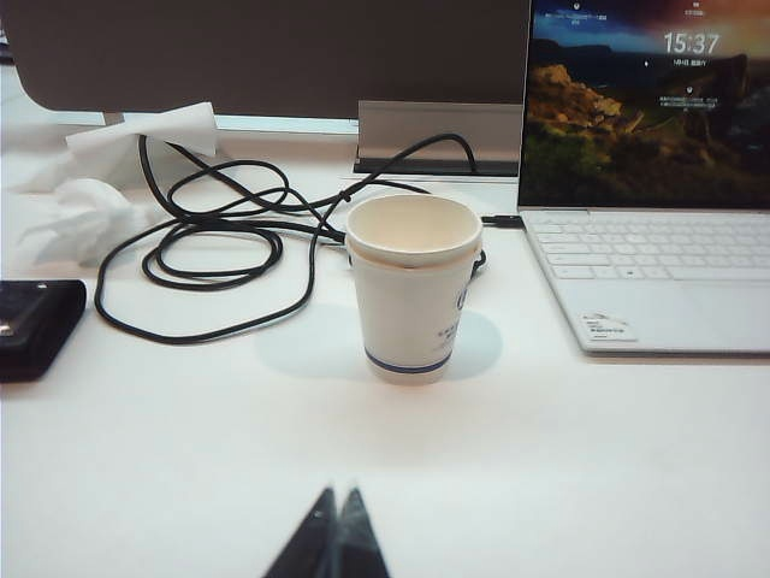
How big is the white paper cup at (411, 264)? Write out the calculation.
Physical size ~ 11.1 cm
Endpoints: (406, 382), (415, 194)
Size in the image = sqrt((415 - 406)**2 + (382 - 194)**2) = 188 px
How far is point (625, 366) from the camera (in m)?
0.339
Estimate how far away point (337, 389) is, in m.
0.318
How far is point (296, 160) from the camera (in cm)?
63.9
